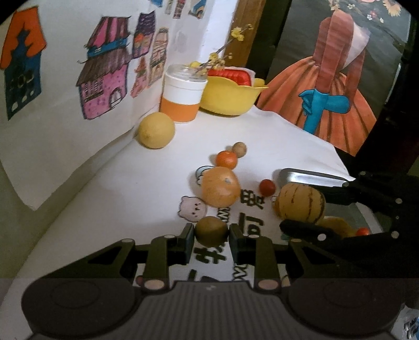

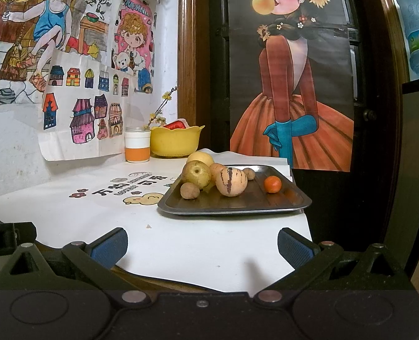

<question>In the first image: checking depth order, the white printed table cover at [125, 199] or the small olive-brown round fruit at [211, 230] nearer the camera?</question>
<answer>The small olive-brown round fruit</answer>
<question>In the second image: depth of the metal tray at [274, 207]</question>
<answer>28.8 cm</answer>
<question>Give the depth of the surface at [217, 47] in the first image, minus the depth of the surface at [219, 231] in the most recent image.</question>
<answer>25.5 cm</answer>
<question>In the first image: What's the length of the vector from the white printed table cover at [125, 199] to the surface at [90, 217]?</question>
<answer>4.9 cm</answer>
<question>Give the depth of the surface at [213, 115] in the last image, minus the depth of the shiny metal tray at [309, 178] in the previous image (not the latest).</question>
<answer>79.5 cm</answer>
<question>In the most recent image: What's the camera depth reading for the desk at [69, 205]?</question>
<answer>31.2 cm</answer>
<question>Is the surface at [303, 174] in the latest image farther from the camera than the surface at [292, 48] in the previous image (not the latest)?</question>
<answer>Yes</answer>
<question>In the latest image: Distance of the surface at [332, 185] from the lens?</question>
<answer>101.8 cm</answer>
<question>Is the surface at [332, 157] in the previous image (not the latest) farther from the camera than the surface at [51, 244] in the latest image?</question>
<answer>Yes</answer>
